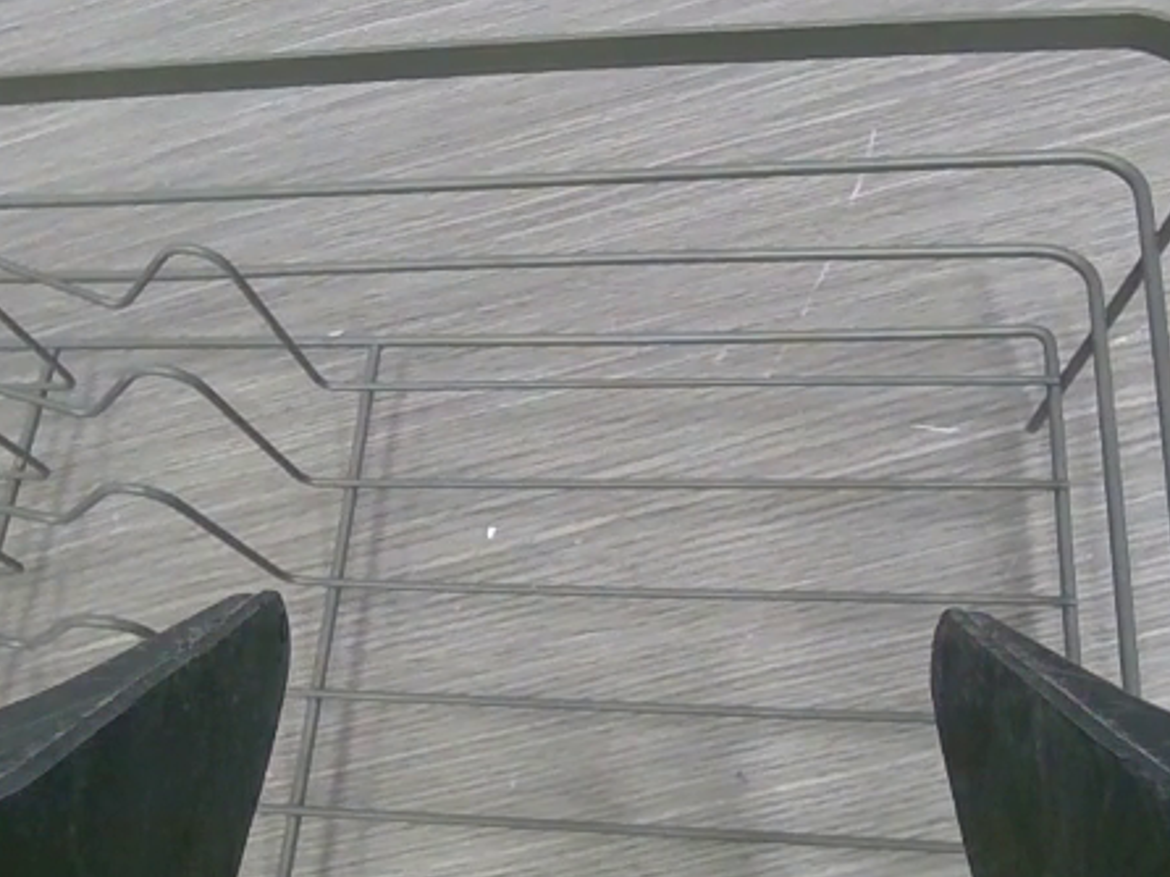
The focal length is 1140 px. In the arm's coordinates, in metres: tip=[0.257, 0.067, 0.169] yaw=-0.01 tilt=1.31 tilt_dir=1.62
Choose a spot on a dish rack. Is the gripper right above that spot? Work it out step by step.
Dish rack: pixel (620, 502)
Going straight down, the gripper lands at: (728, 821)
Error right in the image ≈ -0.029 m
Error up in the image ≈ 0.091 m
Image right, in the arm's axes = (cos(yaw), sin(yaw)) = (cos(-0.01), sin(-0.01)) = (1.000, -0.010)
Image up, in the arm's axes = (-sin(yaw), cos(yaw)) = (0.010, 1.000)
Move = error right × image right + error up × image up = -0.029 × (1.000, -0.010) + 0.091 × (0.010, 1.000) = (-0.028, 0.091) m
Target = tip + move = (0.257, 0.067) + (-0.028, 0.091) = (0.229, 0.158) m
Length of the move = √((-0.028)² + 0.091²) = 0.095 m
Lined up (within 0.02 m)? 0.095 ≥ 0.02, so no
